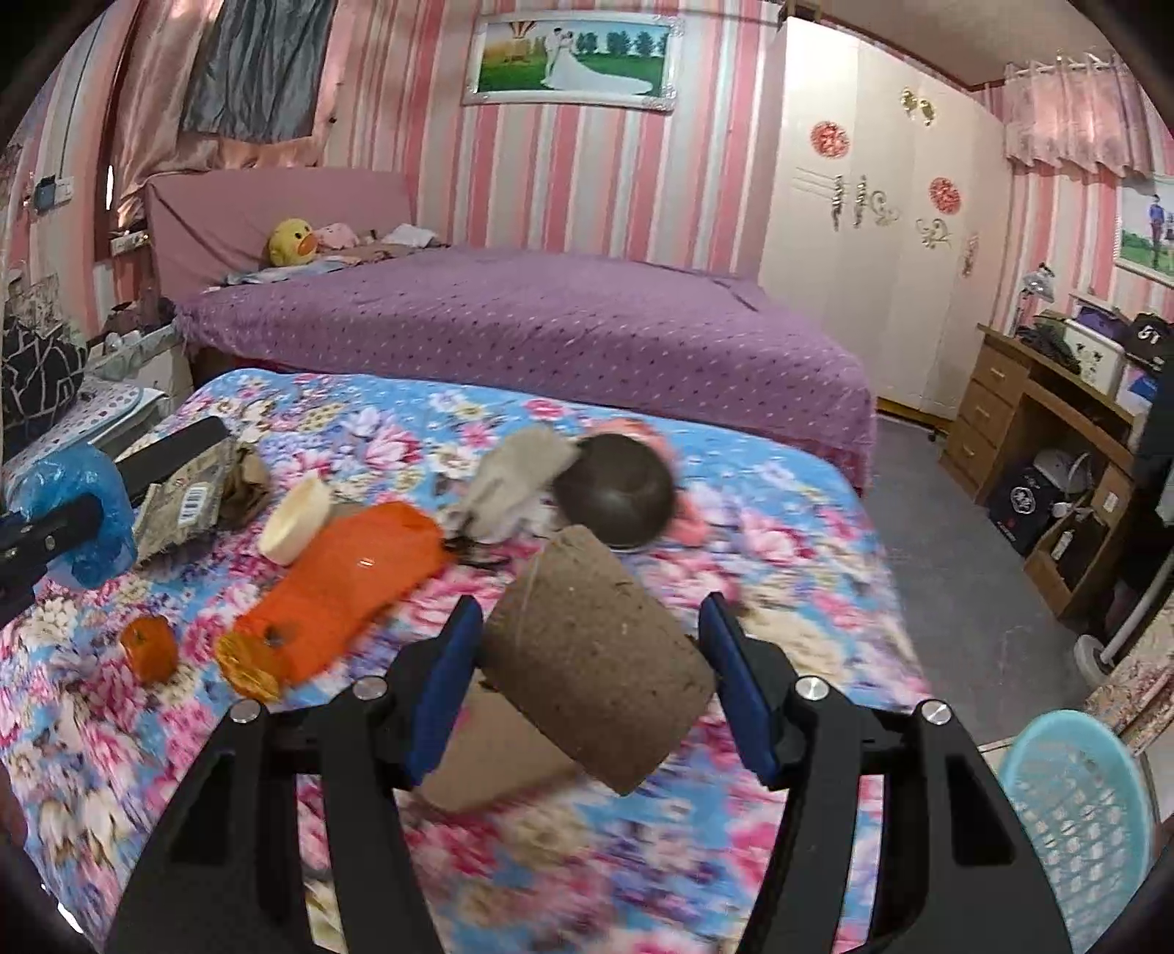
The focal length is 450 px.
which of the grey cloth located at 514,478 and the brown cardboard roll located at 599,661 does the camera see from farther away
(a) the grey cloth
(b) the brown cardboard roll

a

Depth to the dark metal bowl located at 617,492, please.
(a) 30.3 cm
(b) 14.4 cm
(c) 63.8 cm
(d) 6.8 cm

a

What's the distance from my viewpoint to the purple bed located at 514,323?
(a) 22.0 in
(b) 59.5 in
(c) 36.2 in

c

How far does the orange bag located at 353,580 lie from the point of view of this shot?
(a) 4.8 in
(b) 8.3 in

b

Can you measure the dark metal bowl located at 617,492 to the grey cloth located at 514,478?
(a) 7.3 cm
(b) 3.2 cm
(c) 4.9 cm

a

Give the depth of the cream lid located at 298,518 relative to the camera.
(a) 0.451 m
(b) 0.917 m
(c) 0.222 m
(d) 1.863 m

c

